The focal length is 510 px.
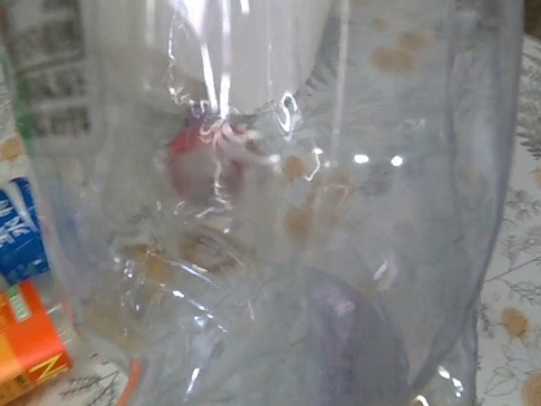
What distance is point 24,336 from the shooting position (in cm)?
26.0

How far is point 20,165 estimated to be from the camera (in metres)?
0.394

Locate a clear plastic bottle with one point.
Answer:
(265, 218)

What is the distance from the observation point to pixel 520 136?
45.5 centimetres

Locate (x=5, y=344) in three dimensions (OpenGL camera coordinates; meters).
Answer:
(-0.138, -0.073, -0.255)

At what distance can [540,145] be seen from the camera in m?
0.450

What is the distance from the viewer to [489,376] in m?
0.323

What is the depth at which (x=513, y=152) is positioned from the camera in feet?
1.448

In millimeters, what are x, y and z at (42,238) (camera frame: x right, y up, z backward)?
(-140, -22, -307)

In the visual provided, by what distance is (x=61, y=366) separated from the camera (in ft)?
0.903

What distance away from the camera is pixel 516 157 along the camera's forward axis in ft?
1.444
